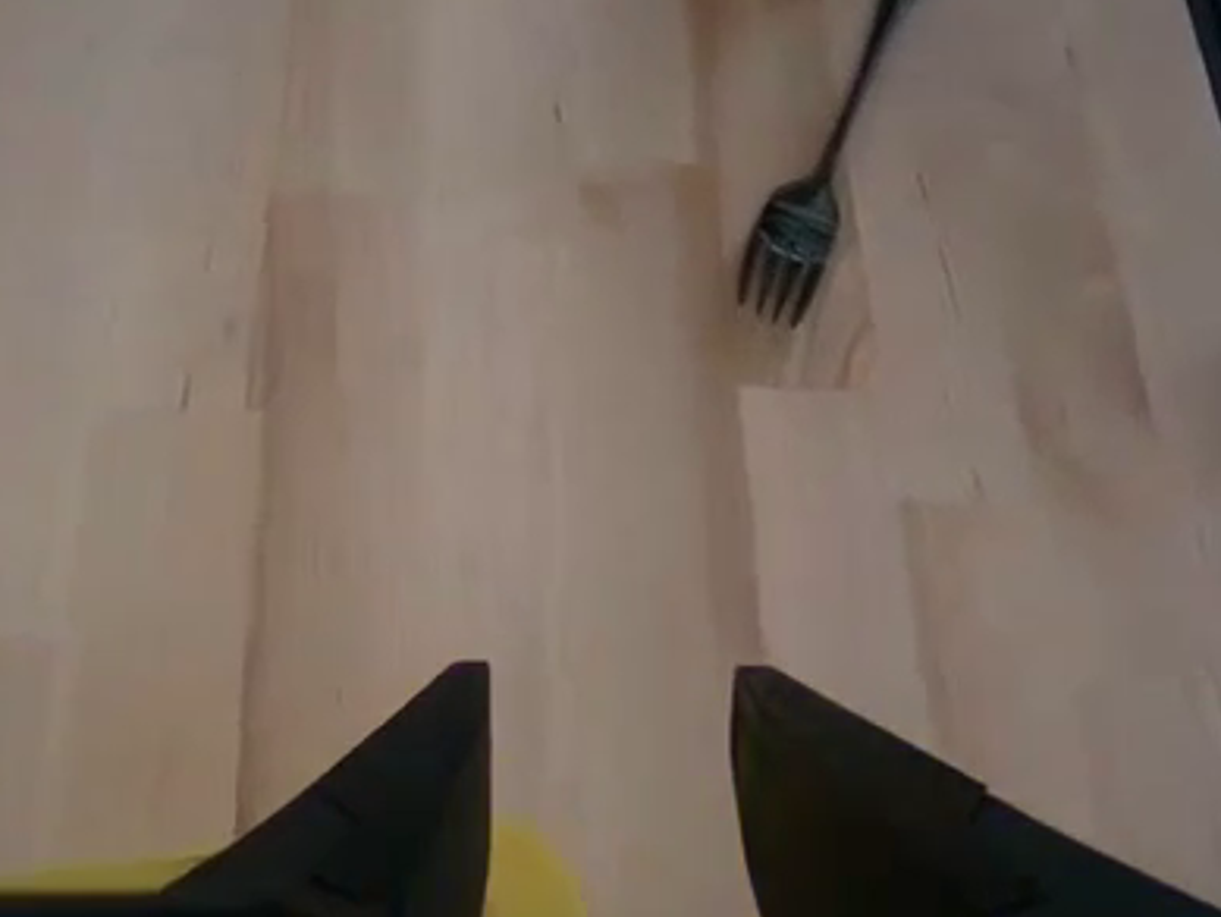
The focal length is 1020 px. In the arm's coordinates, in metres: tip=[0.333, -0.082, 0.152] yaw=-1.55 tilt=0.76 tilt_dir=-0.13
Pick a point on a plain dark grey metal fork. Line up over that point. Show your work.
Plain dark grey metal fork: at (792, 240)
Going straight down, the gripper lands at: (497, 870)
Gap right in the image ≈ 0.089 m
Gap up in the image ≈ 0.189 m
Image right, in the arm's axes = (cos(yaw), sin(yaw)) = (cos(-1.55), sin(-1.55)) = (0.021, -1.000)
Image up, in the arm's axes = (-sin(yaw), cos(yaw)) = (1.000, 0.021)
Move = gap right × image right + gap up × image up = 0.089 × (0.021, -1.000) + 0.189 × (1.000, 0.021) = (0.191, -0.085) m
Target = tip + move = (0.333, -0.082) + (0.191, -0.085) = (0.524, -0.167) m
Length of the move = √(0.191² + (-0.085)²) = 0.209 m
Lined up to begin with (within 0.02 m)? 0.209 ≥ 0.02, so no
